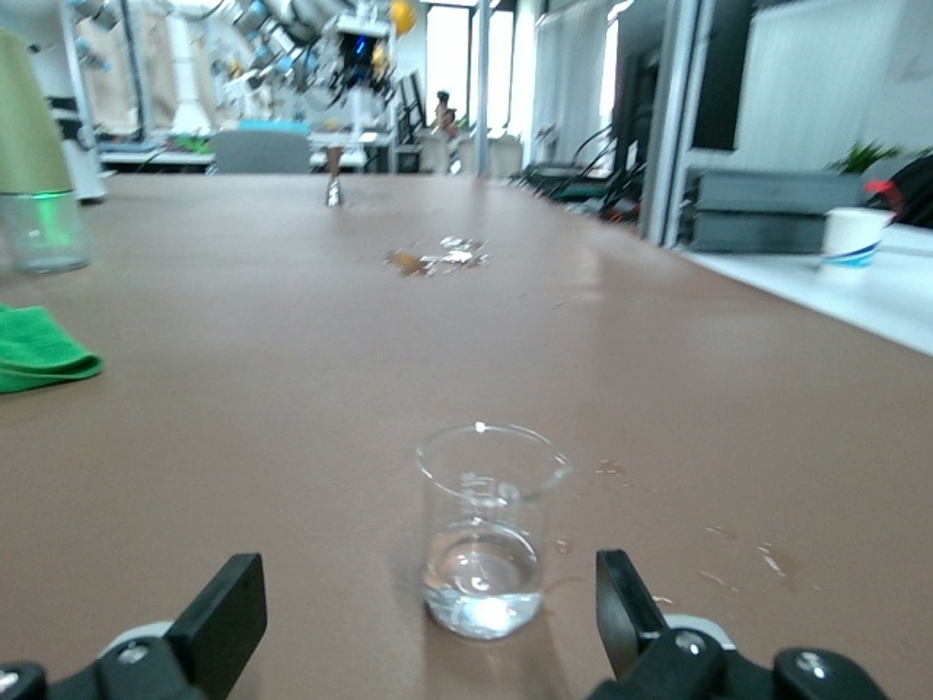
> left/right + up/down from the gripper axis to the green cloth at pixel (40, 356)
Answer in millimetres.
277 to the left, 32 up
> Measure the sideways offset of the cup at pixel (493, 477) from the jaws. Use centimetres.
2.4 to the right
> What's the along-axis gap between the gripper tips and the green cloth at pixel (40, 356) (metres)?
0.220
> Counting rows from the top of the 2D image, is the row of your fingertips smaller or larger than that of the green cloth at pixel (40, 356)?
larger
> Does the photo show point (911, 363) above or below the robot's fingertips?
above
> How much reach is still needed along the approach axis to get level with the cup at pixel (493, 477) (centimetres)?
12.1
